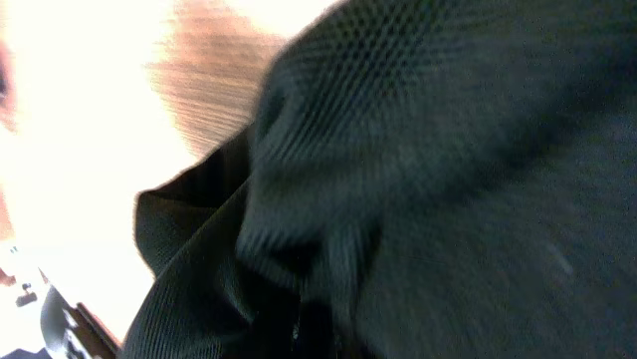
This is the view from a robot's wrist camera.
**Which one is more in the foreground, point (595, 145) or point (107, 222)?**
Point (595, 145).

**Depth order question: does point (345, 181) come after point (518, 34) going away from the camera? Reply YES or NO.**
YES.

**which of point (531, 158) and point (257, 22) does the camera see from farther away**
Point (257, 22).

**How far do you reckon point (518, 34) is from point (345, 181) in millimeters?**
51 mm.

**If I'm looking through this camera, how far away is point (479, 330) in millimeters?**
82 mm.

